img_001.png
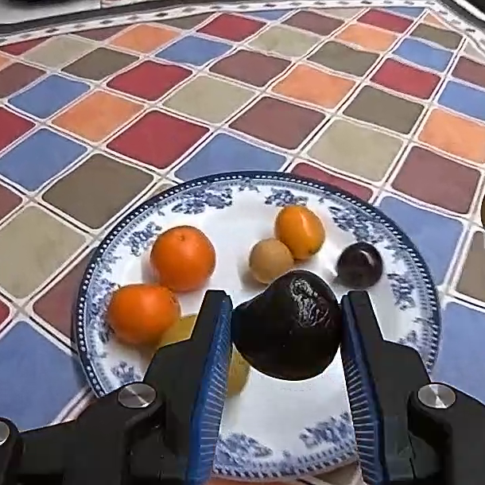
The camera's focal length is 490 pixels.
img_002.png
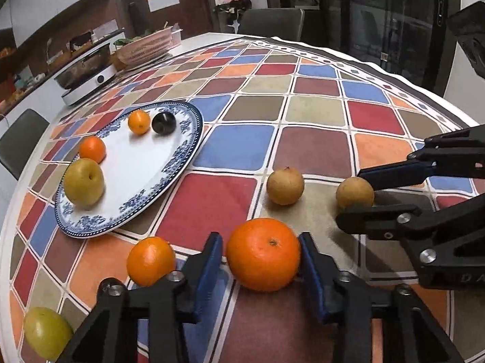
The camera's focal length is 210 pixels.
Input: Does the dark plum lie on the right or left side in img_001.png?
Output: right
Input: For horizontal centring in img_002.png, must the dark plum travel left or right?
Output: right
